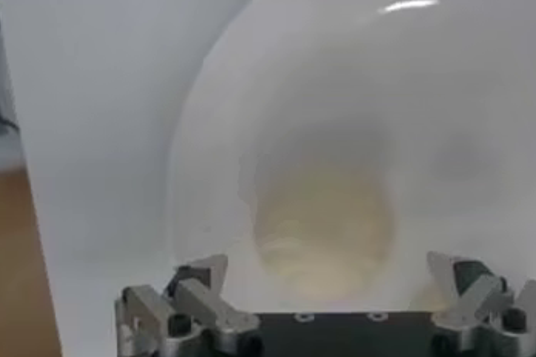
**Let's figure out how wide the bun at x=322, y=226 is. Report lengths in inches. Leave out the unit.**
3.2

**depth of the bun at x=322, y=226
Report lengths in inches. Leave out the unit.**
12.2

